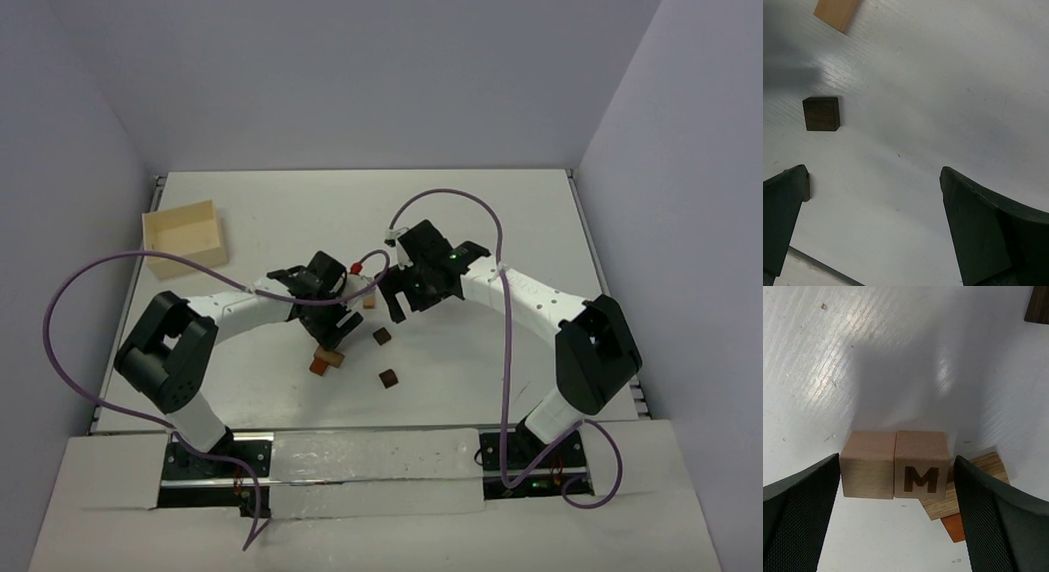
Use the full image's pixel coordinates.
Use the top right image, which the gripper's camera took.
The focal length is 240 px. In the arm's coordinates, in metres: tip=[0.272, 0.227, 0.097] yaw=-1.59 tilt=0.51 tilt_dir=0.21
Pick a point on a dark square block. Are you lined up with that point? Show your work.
Dark square block: at (821, 113)
Going straight down, the gripper lands at: (887, 127)
Offset right in the image ≈ -0.060 m
Offset up in the image ≈ 0.016 m
Image right, in the arm's axes = (cos(yaw), sin(yaw)) = (cos(-1.59), sin(-1.59)) = (-0.019, -1.000)
Image up, in the arm's axes = (-sin(yaw), cos(yaw)) = (1.000, -0.019)
Move = offset right × image right + offset up × image up = -0.060 × (-0.019, -1.000) + 0.016 × (1.000, -0.019) = (0.017, 0.060) m
Goal = tip + move = (0.272, 0.227) + (0.017, 0.060) = (0.289, 0.287) m
Distance to move = √(0.017² + 0.060²) = 0.062 m
Lined up (within 0.02 m)? 0.062 ≥ 0.02, so no
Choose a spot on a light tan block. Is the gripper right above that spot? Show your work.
Light tan block: at (837, 11)
Going straight down, the gripper lands at: (887, 127)
Offset right in the image ≈ -0.039 m
Offset up in the image ≈ 0.099 m
Image right, in the arm's axes = (cos(yaw), sin(yaw)) = (cos(-1.59), sin(-1.59)) = (-0.019, -1.000)
Image up, in the arm's axes = (-sin(yaw), cos(yaw)) = (1.000, -0.019)
Move = offset right × image right + offset up × image up = -0.039 × (-0.019, -1.000) + 0.099 × (1.000, -0.019) = (0.100, 0.037) m
Goal = tip + move = (0.272, 0.227) + (0.100, 0.037) = (0.372, 0.264) m
Distance to move = √(0.100² + 0.037²) = 0.107 m
Lined up (within 0.02 m)? 0.107 ≥ 0.02, so no
